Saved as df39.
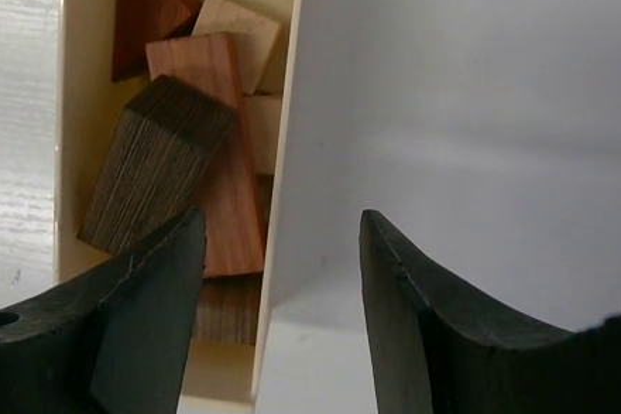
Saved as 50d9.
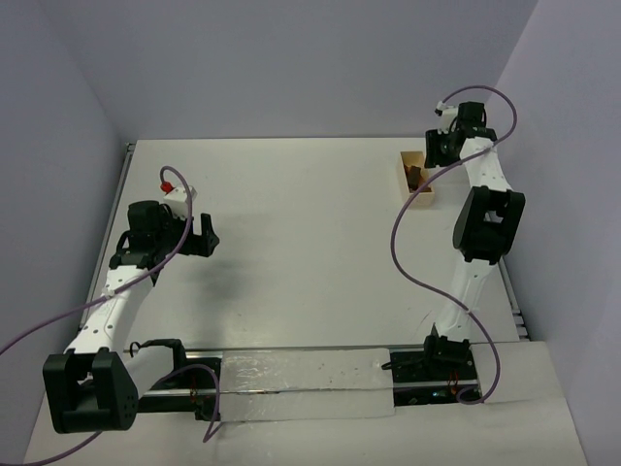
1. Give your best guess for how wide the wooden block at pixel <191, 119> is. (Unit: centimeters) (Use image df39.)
Roughly 3 centimetres.
